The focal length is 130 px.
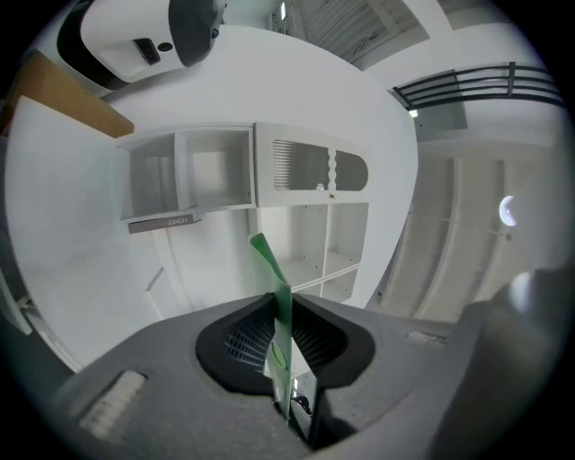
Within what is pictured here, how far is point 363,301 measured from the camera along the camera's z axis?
1595 millimetres

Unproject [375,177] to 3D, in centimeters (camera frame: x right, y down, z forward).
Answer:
(79.4, -46.6, 104.7)

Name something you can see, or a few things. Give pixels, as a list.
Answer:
- board (277, 305)

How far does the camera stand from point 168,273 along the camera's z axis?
0.59 m

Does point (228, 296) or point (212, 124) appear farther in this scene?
point (228, 296)

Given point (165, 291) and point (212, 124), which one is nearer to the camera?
point (212, 124)

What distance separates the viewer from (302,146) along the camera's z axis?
0.48 meters

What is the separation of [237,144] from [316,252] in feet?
2.18

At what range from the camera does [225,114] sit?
0.52m

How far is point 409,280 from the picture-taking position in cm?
372.1

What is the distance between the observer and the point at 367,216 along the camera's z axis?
0.75 metres

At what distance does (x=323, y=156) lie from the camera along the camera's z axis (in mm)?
531

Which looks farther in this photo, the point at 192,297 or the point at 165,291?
the point at 192,297

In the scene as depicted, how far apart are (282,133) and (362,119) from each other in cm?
93.0

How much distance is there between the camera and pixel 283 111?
2.044 feet

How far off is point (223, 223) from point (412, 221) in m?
5.30

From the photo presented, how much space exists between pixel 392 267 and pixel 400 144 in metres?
4.83

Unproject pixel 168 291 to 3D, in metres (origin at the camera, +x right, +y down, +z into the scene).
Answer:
(-0.641, 0.339, 0.560)
